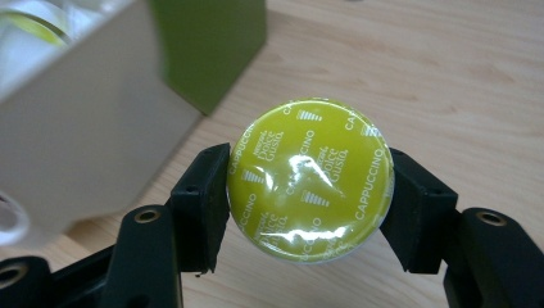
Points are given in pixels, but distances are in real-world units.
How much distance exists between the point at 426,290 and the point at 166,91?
0.202 meters

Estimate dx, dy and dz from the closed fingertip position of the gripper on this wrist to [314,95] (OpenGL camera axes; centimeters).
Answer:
(3.1, 5.9, -14.2)

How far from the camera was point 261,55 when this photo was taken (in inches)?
11.33

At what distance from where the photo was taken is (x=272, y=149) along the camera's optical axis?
0.087 meters

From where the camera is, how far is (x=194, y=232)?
0.234 feet

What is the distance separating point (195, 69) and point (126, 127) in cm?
6.5

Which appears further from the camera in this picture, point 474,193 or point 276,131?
point 474,193

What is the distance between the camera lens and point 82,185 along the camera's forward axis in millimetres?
148

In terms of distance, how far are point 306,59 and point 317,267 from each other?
0.200 metres

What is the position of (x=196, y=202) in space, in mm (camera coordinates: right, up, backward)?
(-18, -12, -69)

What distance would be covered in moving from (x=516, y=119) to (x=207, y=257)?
0.281 m

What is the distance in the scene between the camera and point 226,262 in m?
0.174

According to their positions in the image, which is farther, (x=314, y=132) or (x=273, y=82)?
(x=273, y=82)

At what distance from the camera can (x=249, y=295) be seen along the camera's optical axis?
163mm

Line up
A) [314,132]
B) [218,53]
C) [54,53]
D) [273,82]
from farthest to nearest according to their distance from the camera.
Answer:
1. [273,82]
2. [218,53]
3. [54,53]
4. [314,132]

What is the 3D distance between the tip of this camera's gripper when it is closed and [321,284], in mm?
92

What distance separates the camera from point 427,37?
30.0cm

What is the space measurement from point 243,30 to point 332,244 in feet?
0.703

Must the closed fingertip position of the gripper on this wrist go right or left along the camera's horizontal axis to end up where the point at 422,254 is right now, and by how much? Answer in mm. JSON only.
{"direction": "right", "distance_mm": 31}

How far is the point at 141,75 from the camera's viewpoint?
0.158 m

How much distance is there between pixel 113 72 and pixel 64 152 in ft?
0.148

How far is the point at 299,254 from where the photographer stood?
8.0cm

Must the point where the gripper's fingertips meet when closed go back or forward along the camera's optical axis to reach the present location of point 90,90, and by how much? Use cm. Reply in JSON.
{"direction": "forward", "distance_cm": 1.9}

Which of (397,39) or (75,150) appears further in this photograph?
(397,39)

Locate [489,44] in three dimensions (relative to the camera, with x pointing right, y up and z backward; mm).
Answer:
(230, 116, -292)

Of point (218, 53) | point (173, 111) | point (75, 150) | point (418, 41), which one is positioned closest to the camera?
point (75, 150)

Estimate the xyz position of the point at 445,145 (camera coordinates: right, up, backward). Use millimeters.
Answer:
(139, 6, -221)
